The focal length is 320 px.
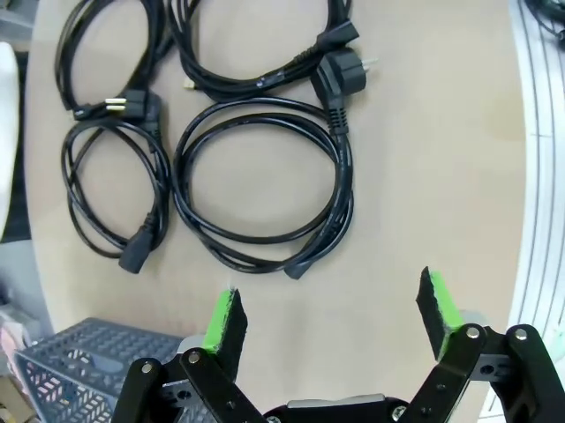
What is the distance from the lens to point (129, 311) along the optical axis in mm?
338

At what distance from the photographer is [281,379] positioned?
12.13 inches

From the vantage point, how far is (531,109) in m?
0.320

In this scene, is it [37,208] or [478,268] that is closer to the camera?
[478,268]

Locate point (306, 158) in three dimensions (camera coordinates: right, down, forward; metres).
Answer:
(0.019, -0.049, 0.266)

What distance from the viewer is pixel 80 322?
0.337 meters

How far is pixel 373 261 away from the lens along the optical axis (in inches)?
10.55

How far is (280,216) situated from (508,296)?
0.759 feet

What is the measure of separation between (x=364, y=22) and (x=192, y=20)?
164 mm

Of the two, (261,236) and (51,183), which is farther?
(51,183)

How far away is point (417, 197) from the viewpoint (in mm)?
252

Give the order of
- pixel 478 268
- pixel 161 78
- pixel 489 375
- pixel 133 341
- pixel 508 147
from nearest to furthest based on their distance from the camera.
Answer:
pixel 489 375 → pixel 508 147 → pixel 478 268 → pixel 161 78 → pixel 133 341

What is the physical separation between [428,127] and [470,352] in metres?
0.207

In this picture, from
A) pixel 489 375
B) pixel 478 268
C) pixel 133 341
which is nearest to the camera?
pixel 489 375

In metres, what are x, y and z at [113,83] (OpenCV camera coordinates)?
(-0.186, -0.146, 0.295)

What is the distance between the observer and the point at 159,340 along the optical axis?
31.2cm

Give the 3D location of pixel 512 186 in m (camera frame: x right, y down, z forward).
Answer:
(0.201, -0.027, 0.231)

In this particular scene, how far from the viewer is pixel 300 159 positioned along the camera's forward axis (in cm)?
26.8

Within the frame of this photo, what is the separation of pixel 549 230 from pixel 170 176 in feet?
1.600

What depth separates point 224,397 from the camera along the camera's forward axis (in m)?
0.078

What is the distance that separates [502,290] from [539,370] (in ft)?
0.728

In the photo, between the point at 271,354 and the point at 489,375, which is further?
the point at 271,354

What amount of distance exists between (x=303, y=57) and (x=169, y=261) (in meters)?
0.231
